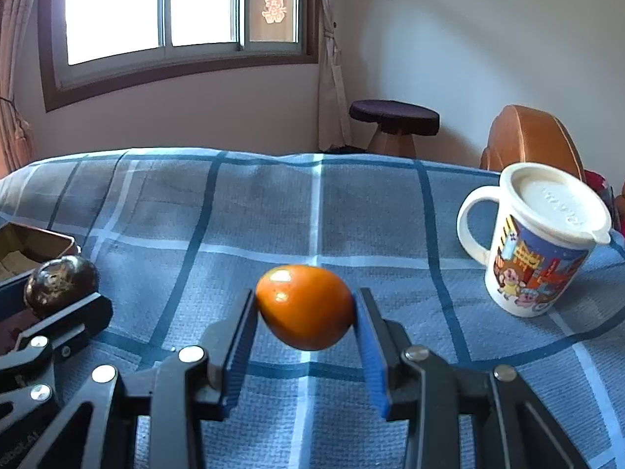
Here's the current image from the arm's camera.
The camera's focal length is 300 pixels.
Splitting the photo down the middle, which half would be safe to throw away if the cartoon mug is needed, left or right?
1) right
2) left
2

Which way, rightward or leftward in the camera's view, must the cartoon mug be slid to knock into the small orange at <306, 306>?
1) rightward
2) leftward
2

